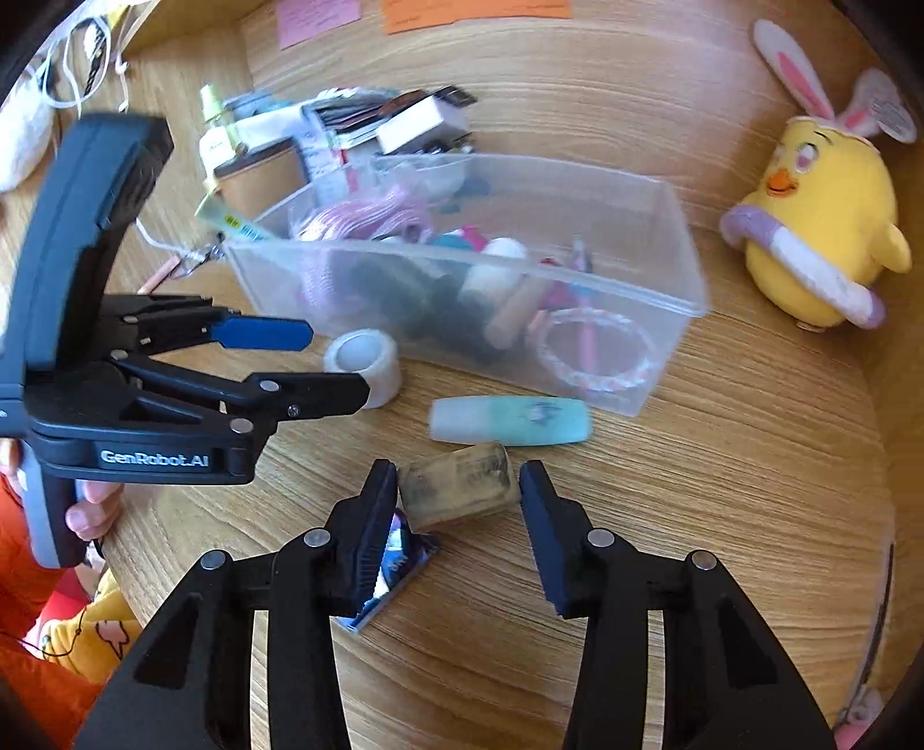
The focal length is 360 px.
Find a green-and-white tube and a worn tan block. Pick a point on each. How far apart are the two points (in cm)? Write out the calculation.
Green-and-white tube: pixel (511, 420), depth ≈ 15.4 cm
Worn tan block: pixel (455, 488), depth ≈ 11.6 cm
Offset across the image ≈ 3.1 cm
Depth offset = 15.4 − 11.6 = 3.8 cm
Total distance = √(offset across the image² + depth offset²) = √(3.1² + 3.8²) = 4.9 cm
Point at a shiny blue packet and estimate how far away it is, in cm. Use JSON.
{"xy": [398, 557], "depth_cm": 12.5}
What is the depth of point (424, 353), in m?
0.193
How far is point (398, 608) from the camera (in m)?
0.117
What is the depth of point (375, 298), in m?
0.171
